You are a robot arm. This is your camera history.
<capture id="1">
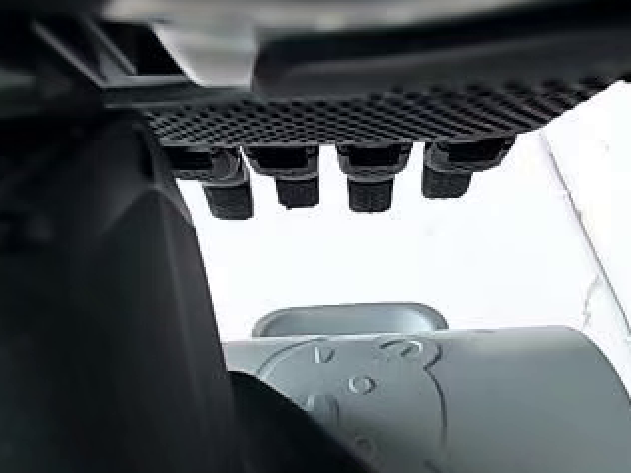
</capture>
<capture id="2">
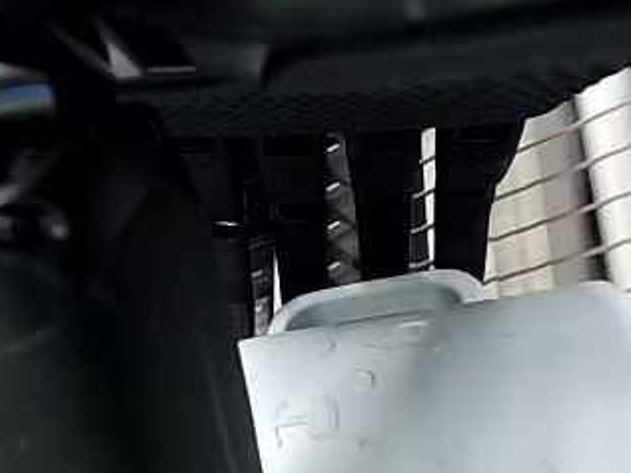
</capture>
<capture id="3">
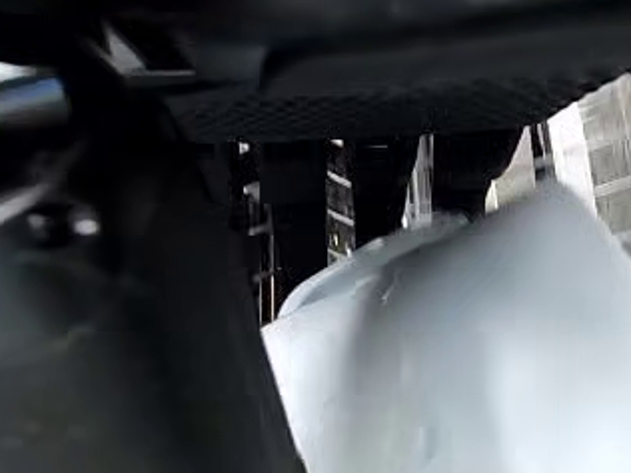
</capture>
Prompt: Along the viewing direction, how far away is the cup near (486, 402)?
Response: That's 9.5 cm.

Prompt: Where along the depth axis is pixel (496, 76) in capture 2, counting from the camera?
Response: 6.4 cm, roughly.

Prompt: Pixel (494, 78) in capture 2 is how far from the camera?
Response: Approximately 6.4 cm.

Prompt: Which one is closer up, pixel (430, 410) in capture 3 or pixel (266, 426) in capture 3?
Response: Pixel (266, 426) in capture 3 sits closer.

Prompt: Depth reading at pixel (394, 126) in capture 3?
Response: Maybe 8.4 cm.

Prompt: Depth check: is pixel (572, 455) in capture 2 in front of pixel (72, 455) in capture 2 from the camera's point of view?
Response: no

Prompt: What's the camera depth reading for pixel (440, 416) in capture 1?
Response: The camera is 10.5 cm from pixel (440, 416) in capture 1.

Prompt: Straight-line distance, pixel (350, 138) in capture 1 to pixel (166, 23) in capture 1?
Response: Best guess: 4.3 cm.

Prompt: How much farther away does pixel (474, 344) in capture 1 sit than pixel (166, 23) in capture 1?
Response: Pixel (474, 344) in capture 1 is farther by 6.2 cm.

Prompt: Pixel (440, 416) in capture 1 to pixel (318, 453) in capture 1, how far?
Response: It's about 3.3 cm.

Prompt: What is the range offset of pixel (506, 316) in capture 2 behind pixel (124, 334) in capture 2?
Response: By about 5.3 cm.

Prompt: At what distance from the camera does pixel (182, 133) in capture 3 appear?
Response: That's 6.8 cm.

